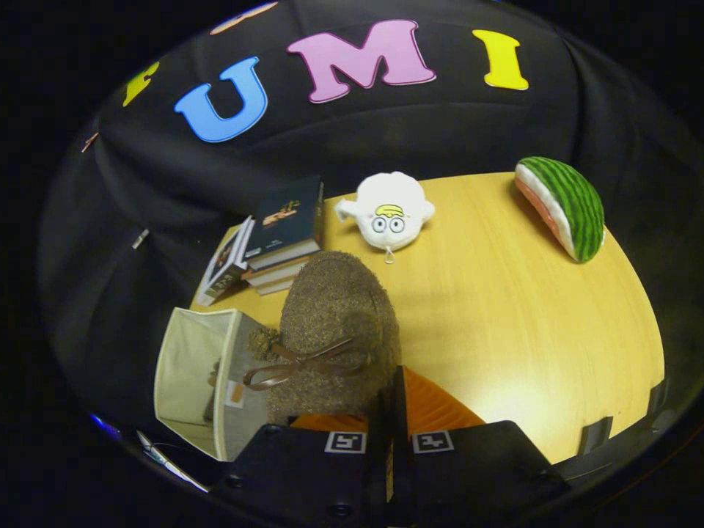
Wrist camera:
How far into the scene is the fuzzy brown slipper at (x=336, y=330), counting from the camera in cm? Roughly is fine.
13 centimetres.

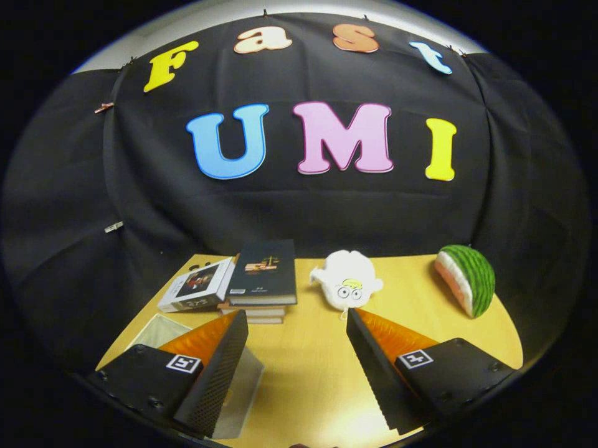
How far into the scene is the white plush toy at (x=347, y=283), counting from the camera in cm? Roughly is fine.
48 centimetres.

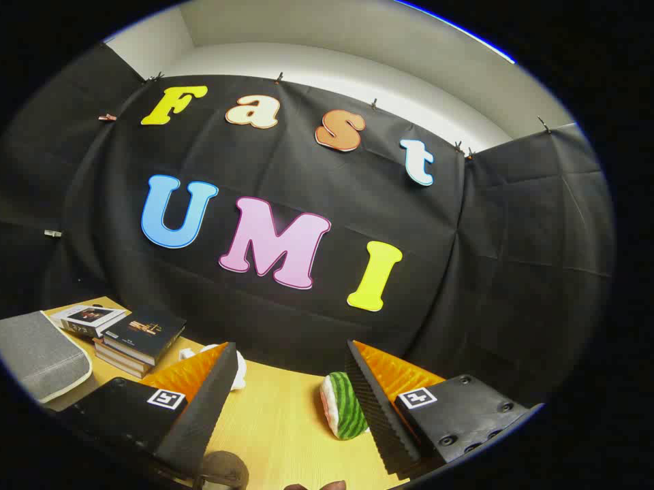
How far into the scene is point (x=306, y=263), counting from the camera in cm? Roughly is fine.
82 centimetres.

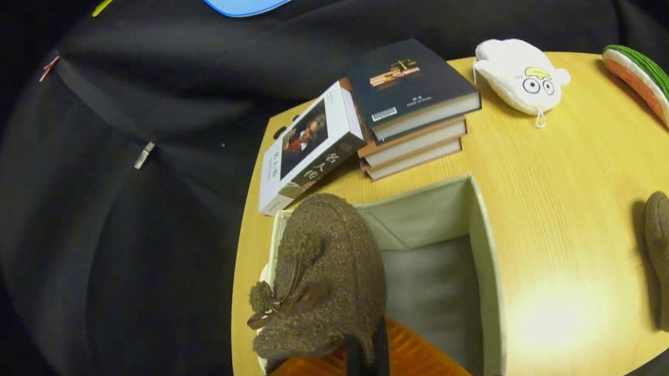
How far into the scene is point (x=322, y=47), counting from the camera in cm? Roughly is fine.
60 centimetres.

